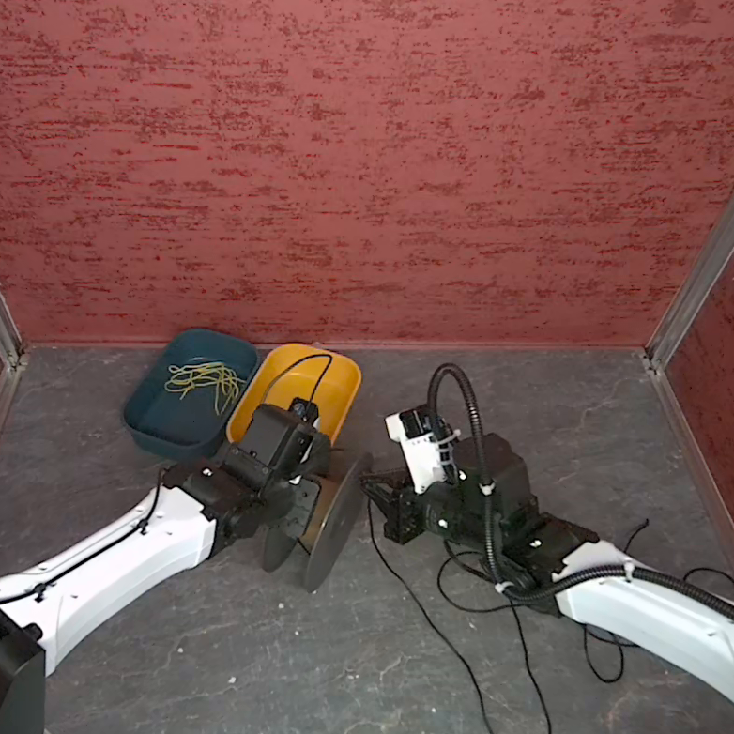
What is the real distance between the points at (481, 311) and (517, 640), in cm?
56.7
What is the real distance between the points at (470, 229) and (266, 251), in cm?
32.7
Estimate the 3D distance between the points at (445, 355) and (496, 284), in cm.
15.6
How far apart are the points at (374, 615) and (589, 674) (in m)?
0.277
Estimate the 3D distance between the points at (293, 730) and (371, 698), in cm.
10.5
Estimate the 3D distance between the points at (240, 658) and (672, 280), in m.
0.933
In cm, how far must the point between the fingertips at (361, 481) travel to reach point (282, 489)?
11.6
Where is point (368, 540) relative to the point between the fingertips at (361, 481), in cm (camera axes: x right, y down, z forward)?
2.2, 10.3, 16.0
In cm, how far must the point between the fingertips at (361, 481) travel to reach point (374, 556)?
19.3
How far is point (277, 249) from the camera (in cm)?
109.7
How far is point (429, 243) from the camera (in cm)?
108.5
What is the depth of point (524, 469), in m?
0.643
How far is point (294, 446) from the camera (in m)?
0.667
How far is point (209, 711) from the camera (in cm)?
84.6
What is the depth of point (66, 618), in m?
0.468
